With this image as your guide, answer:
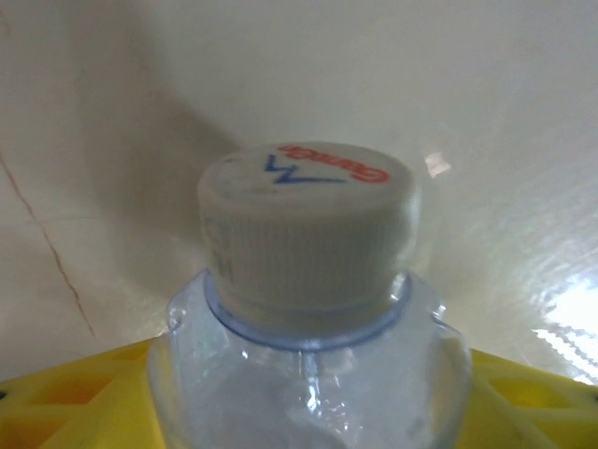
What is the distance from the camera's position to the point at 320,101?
7.4cm

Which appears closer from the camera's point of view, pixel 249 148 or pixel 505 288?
pixel 249 148

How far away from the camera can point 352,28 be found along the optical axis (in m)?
0.068

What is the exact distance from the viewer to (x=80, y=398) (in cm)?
7.1

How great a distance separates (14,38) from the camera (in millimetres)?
66

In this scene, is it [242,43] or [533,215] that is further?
[533,215]

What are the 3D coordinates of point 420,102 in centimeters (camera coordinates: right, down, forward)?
(2.5, -2.5, 7.5)

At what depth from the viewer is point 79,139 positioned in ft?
0.245

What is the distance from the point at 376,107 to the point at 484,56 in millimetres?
23

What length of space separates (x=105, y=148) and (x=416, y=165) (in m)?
0.067

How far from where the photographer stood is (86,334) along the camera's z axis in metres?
0.099

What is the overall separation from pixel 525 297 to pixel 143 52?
0.113 meters

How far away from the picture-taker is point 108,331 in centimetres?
9.9

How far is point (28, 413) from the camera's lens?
58mm

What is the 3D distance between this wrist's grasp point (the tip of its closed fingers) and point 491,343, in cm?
6.0

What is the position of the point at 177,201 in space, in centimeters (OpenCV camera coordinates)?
(-2.7, -0.5, 8.3)

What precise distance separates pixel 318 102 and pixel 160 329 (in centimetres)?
7.3

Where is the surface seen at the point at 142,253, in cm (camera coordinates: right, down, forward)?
(-3.7, 0.7, 8.8)

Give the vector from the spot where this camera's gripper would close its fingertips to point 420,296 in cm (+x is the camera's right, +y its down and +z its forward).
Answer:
(3.2, -1.4, 0.5)

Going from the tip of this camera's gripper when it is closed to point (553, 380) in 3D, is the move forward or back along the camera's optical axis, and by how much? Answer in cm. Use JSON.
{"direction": "back", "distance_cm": 2.4}

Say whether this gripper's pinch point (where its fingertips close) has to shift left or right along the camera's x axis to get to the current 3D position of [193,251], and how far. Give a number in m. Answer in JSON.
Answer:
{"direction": "left", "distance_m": 0.026}

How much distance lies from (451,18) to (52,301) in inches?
4.40

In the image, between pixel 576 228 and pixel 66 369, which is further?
pixel 576 228

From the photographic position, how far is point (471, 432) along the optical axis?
0.223 ft

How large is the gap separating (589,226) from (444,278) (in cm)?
3.8
